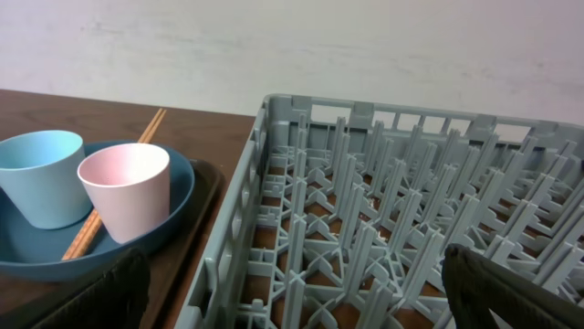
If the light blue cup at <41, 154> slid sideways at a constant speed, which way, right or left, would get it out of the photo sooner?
left
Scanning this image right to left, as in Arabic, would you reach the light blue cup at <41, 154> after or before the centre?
after
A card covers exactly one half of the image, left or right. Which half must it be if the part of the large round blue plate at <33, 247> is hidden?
left
